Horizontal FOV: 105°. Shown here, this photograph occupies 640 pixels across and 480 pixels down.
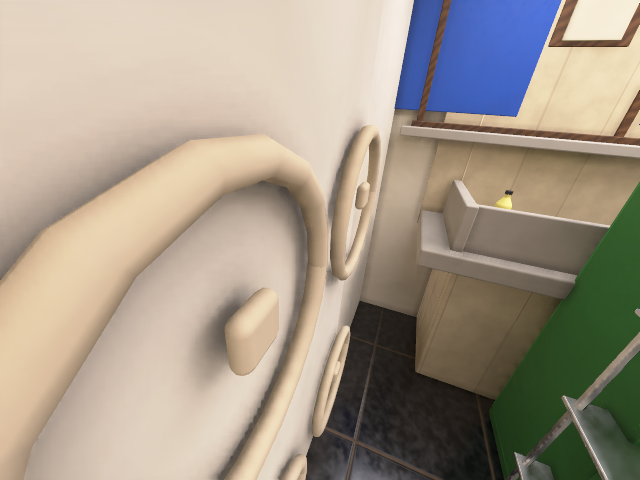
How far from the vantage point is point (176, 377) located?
13.6cm

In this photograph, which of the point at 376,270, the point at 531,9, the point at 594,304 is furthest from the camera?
the point at 376,270

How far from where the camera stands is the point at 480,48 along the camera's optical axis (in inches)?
46.29

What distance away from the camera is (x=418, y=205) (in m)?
1.601

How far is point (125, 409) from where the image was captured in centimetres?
11.0

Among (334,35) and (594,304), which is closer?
(334,35)

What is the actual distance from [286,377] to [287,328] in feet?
0.165

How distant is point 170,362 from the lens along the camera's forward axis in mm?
129

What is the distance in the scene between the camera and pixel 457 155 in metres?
1.386

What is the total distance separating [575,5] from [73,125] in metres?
1.746

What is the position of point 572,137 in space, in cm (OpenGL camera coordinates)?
(120.2, 48.8, -118.2)

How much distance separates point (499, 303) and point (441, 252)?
15.90 inches

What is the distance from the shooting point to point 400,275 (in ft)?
6.069

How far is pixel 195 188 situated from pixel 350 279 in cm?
120.4

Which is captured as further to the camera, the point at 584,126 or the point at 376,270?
the point at 376,270

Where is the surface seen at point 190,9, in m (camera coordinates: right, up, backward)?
(-0.051, 0.091, -0.098)

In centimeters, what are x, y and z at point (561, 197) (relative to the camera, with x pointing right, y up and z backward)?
(126.4, 22.2, -130.0)

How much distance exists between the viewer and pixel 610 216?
1262mm

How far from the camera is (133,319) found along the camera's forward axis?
0.104 metres

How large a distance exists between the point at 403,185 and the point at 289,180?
1564 millimetres

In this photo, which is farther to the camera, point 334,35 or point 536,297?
point 536,297

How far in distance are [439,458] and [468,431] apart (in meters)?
0.230

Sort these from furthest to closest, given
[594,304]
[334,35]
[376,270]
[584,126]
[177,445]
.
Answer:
[376,270] > [584,126] > [594,304] > [334,35] > [177,445]
